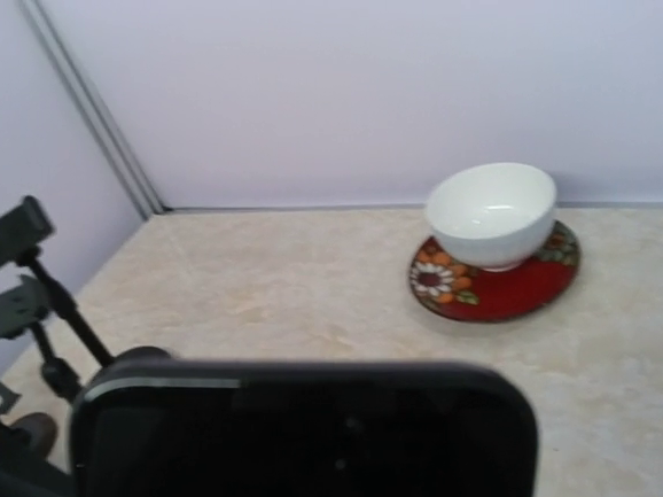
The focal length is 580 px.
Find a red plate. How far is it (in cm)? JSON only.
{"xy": [458, 292], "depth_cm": 52.3}
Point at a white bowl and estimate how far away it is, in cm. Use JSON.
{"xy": [491, 215], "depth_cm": 54.1}
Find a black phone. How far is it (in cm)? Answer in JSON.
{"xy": [195, 453], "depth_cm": 8.1}
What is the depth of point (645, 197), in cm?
54.6
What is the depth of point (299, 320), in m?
0.590
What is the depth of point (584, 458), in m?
0.362
